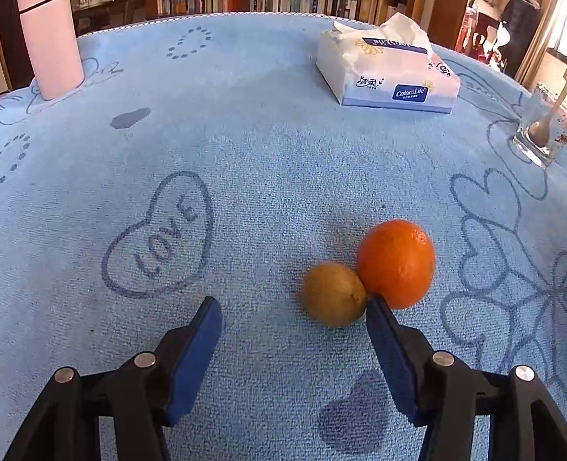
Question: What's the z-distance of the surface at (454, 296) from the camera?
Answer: I'd say 135 mm.

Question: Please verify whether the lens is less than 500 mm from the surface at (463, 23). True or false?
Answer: False.

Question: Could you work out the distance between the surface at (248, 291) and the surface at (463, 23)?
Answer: I get 1429 mm.

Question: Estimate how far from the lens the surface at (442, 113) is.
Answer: That's 247 mm.

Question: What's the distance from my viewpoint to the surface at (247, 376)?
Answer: It's about 110 mm away.

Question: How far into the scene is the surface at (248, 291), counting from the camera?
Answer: Approximately 133 mm.

